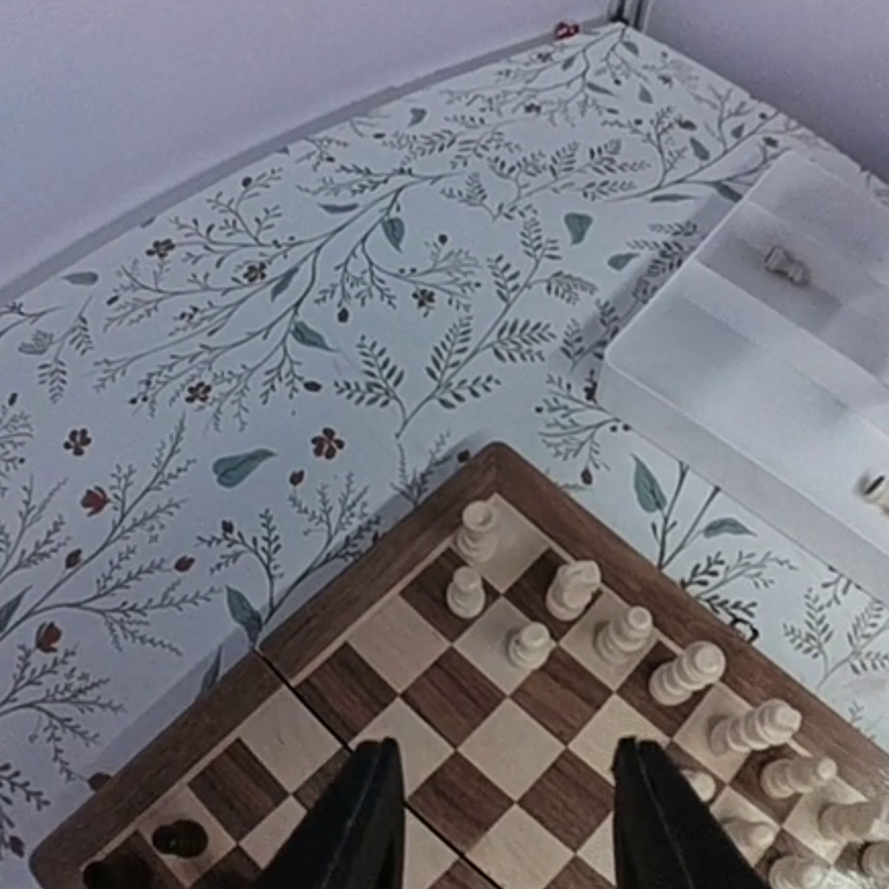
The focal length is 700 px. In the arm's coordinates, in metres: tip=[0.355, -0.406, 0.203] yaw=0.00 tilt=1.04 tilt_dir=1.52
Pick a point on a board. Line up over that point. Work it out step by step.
Board: pixel (506, 749)
Going straight down, the gripper lands at: (469, 807)
Error right in the image ≈ 0.013 m
Error up in the image ≈ 0.023 m
Image right, in the arm's axes = (cos(yaw), sin(yaw)) = (cos(0.00), sin(0.00)) = (1.000, 0.000)
Image up, in the arm's axes = (-sin(yaw), cos(yaw)) = (0.000, 1.000)
Move = error right * image right + error up * image up = 0.013 * (1.000, 0.000) + 0.023 * (0.000, 1.000) = (0.013, 0.023) m
Target = tip + move = (0.355, -0.406) + (0.013, 0.023) = (0.368, -0.383) m
Distance to move = sqrt(0.013^2 + 0.023^2) = 0.026 m
Lined up already (within 0.02 m)? 0.026 >= 0.02, so no
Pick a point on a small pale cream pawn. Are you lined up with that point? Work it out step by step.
Small pale cream pawn: pixel (702, 663)
Going straight down, the gripper lands at: (469, 807)
Error right in the image ≈ 0.077 m
Error up in the image ≈ 0.045 m
Image right, in the arm's axes = (cos(yaw), sin(yaw)) = (cos(0.00), sin(0.00)) = (1.000, 0.000)
Image up, in the arm's axes = (-sin(yaw), cos(yaw)) = (0.000, 1.000)
Move = error right * image right + error up * image up = 0.077 * (1.000, 0.000) + 0.045 * (0.000, 1.000) = (0.077, 0.045) m
Target = tip + move = (0.355, -0.406) + (0.077, 0.045) = (0.432, -0.361) m
Distance to move = sqrt(0.077^2 + 0.045^2) = 0.089 m
Lined up (within 0.02 m)? 0.089 >= 0.02, so no
